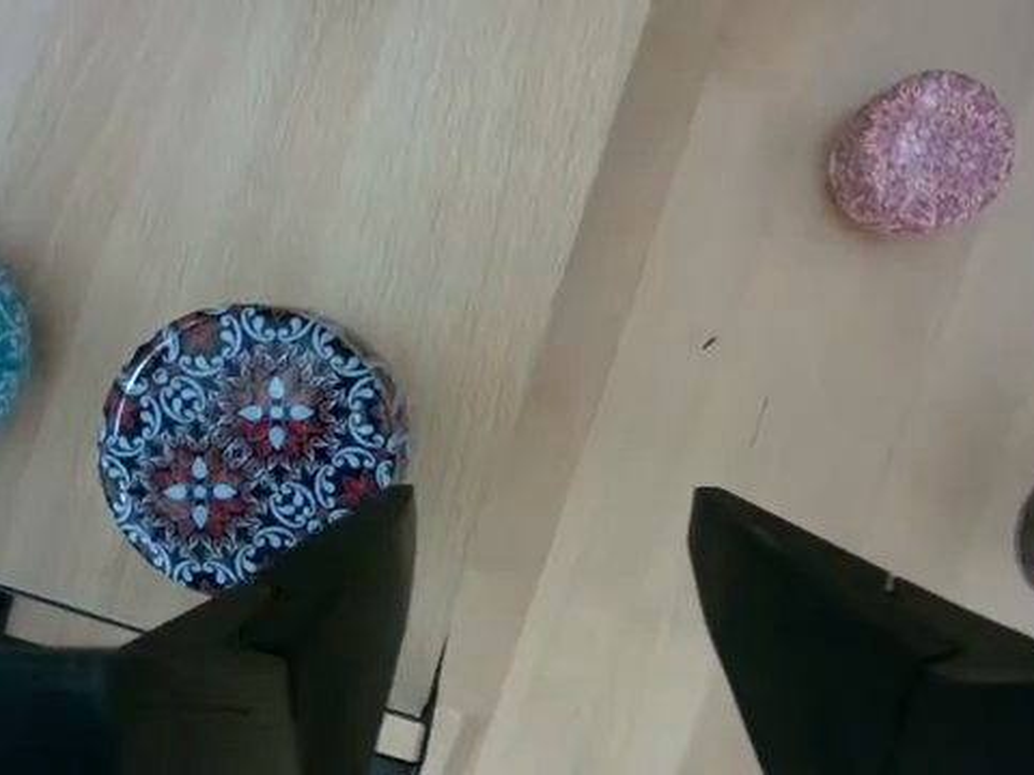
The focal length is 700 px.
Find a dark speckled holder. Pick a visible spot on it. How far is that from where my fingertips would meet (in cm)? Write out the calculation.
Where the fingertips would meet: pixel (551, 516), depth: about 11.0 cm
Dark speckled holder: pixel (253, 444), depth: about 13.8 cm
Forward = object depth - fingertip depth = 13.8 - 11.0 = 2.8 cm
Right of the fingertips: about -5.6 cm
Down from the fingertips: about -0.9 cm
Straight-line distance = sqrt(forward^2 + right^2 + down^2) = sqrt(2.8^2 + (-5.6)^2 + (-0.9)^2) = 6.3 cm
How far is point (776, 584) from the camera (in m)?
0.079
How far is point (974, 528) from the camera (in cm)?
33.2
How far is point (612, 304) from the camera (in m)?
0.326
